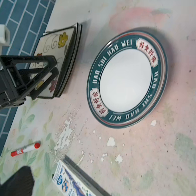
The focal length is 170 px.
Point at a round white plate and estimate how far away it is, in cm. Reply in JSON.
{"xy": [125, 79], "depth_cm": 38.3}
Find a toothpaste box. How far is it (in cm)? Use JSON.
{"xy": [86, 195], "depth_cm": 33.2}
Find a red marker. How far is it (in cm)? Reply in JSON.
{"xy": [26, 149], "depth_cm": 52.3}
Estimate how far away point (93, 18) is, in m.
0.532
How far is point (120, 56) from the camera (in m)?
0.407
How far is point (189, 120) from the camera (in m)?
0.275
